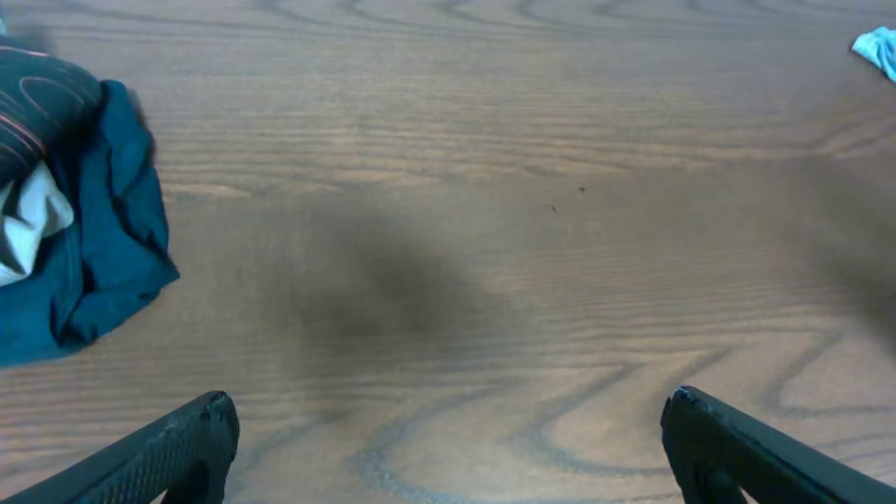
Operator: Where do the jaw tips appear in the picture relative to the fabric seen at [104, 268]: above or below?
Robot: below
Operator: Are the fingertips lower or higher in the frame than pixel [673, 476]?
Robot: higher
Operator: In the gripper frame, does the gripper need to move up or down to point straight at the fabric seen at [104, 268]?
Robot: down
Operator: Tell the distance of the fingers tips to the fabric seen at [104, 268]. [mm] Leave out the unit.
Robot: 312
